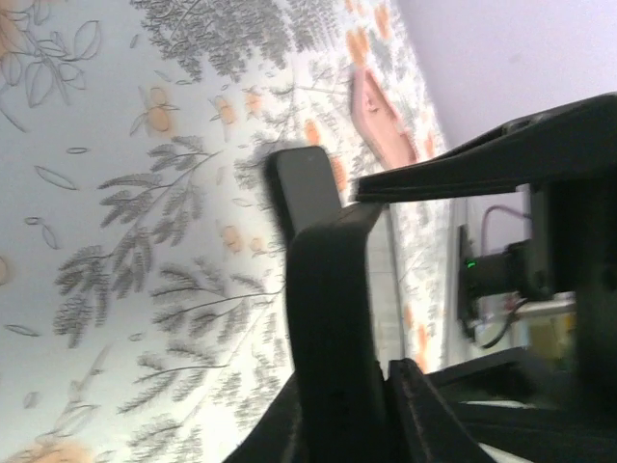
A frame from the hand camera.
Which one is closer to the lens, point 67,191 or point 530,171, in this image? Point 530,171 sits closer.
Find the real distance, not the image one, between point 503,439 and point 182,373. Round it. That's roughly 0.12m.
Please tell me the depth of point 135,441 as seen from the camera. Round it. Estimated at 0.15m.
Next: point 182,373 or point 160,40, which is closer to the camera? Going with point 182,373.
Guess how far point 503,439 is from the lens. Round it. It's roughly 0.13m from the lens.
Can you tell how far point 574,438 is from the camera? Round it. About 0.12m from the camera.
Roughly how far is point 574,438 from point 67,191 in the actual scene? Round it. Just about 0.18m.
